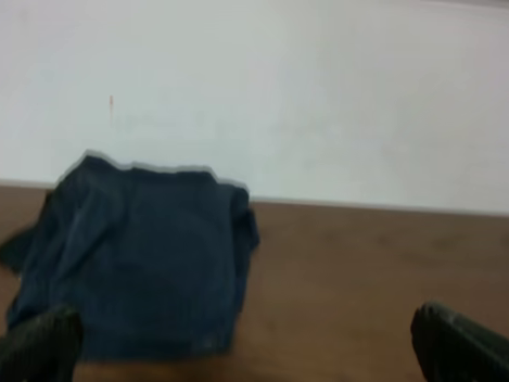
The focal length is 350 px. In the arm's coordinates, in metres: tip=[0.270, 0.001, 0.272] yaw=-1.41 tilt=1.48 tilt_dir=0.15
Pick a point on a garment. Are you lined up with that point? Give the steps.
Garment: at (136, 247)
Where the gripper would land, going straight down: below the picture
Gap right in the picture ~ -0.108 m
Gap up in the picture ~ 0.254 m
Picture right, in the arm's axes = (cos(yaw), sin(yaw)) = (cos(-1.41), sin(-1.41)) = (0.160, -0.987)
Picture up, in the arm's axes = (-sin(yaw), cos(yaw)) = (0.987, 0.160)
Move = gap right * picture right + gap up * picture up = -0.108 * (0.160, -0.987) + 0.254 * (0.987, 0.160) = (0.233, 0.147) m
New position = tip + move = (0.270, 0.001) + (0.233, 0.147) = (0.503, 0.148) m
Length of the move = sqrt(0.233**2 + 0.147**2) = 0.275 m
Lined up (within 0.02 m)? 0.275 >= 0.02, so no
